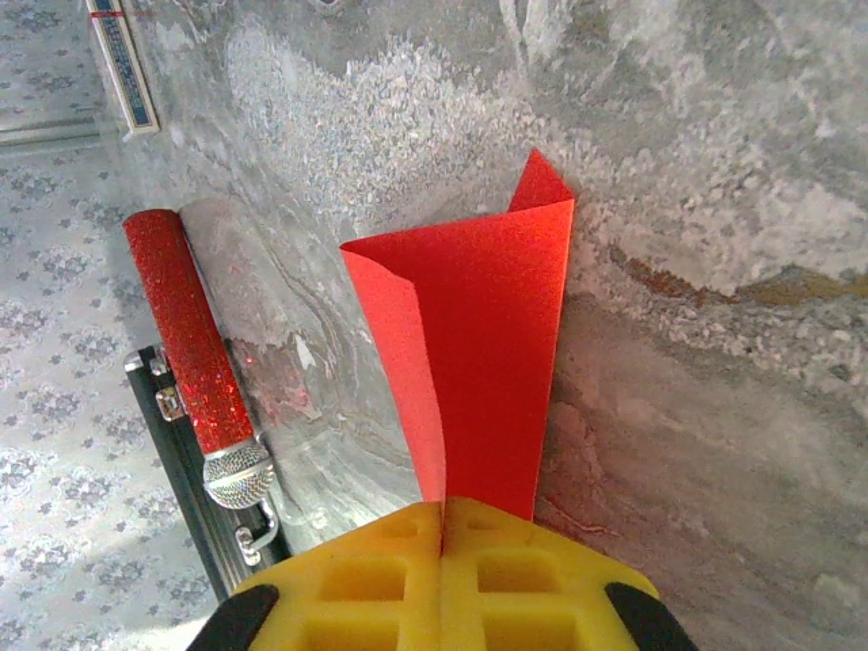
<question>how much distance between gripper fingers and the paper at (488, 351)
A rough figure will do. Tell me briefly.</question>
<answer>Something like 34mm.</answer>
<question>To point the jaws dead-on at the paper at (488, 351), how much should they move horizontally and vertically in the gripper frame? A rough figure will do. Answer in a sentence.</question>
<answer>Shift 10mm right and 22mm up.</answer>
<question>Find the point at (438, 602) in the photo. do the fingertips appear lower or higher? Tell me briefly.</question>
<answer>In the photo, the fingertips appear higher than the point at (438, 602).</answer>
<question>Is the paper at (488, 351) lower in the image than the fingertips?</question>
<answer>No.</answer>
